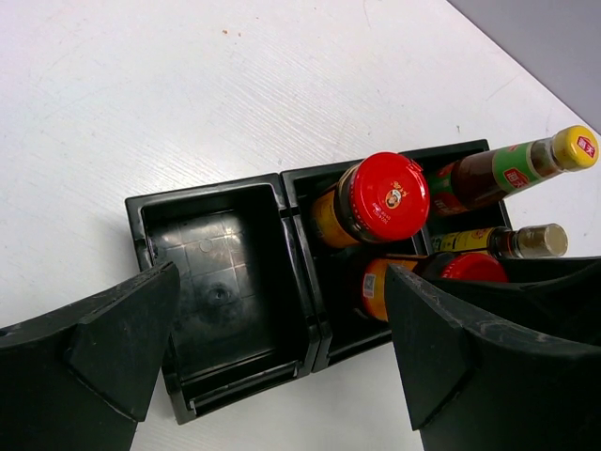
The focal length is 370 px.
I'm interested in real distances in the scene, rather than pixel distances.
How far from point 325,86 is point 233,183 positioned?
20.8 centimetres

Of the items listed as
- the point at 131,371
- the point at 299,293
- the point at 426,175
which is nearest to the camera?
the point at 131,371

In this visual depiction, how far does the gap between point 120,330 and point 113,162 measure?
0.913 ft

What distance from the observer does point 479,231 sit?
0.36 meters

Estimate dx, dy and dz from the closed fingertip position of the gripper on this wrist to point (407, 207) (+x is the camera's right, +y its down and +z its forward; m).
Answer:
(0.089, -0.033, 0.121)

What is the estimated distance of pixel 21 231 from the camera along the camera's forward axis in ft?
0.99

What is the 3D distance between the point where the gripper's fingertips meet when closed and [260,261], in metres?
0.22

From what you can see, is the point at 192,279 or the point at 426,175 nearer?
the point at 192,279

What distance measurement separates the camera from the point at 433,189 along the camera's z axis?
1.242ft

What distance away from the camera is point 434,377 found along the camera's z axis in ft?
0.32

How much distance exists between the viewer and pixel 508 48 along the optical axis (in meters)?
0.54

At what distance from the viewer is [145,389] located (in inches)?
4.61

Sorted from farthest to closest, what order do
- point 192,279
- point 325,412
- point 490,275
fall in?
point 325,412
point 192,279
point 490,275

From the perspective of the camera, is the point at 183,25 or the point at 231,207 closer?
the point at 231,207

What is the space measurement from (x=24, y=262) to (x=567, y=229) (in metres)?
0.66

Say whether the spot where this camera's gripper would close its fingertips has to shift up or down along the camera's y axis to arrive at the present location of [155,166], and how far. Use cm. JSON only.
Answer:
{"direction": "up", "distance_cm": 7.6}

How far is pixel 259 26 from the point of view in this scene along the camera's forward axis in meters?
0.41

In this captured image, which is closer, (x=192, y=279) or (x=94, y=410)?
(x=94, y=410)

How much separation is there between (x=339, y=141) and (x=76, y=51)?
276 mm

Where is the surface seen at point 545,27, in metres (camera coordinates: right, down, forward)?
(0.343, -0.274, 0.497)

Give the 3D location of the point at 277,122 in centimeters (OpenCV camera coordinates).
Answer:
(-1.7, -11.5, 39.8)

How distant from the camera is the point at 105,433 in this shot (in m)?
0.09

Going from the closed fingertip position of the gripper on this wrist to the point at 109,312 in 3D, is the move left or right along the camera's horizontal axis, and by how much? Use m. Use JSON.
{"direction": "left", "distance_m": 0.042}

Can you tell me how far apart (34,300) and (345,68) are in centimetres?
39.8

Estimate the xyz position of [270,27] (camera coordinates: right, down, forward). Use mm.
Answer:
(-25, -228, 414)

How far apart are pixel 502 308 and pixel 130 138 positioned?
12.96 inches

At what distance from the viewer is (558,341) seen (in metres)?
0.07
